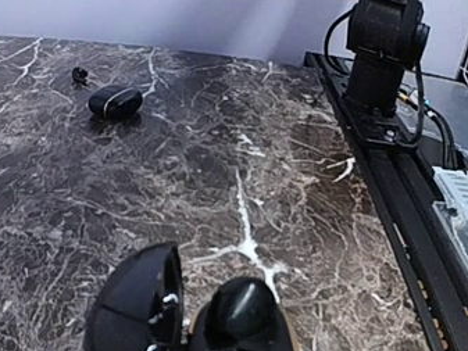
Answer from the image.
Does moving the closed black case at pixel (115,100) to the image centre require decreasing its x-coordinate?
No
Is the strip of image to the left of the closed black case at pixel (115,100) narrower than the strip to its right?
Yes
